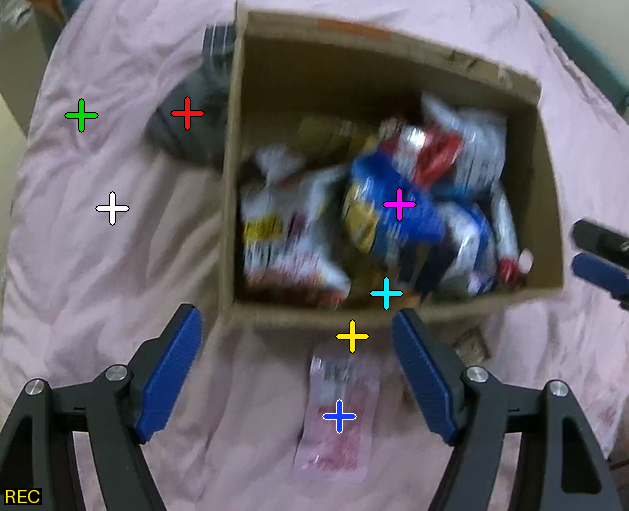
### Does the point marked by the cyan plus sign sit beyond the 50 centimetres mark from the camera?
no

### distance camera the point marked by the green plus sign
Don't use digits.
twenty-five centimetres

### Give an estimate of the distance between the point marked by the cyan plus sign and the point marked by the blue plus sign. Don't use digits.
ten centimetres

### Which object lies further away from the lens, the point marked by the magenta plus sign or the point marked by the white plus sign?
the point marked by the white plus sign

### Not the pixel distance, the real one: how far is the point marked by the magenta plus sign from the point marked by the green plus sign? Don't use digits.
thirty-five centimetres

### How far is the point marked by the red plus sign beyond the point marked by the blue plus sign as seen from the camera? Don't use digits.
five centimetres

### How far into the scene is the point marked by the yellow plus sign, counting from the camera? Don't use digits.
twenty-four centimetres

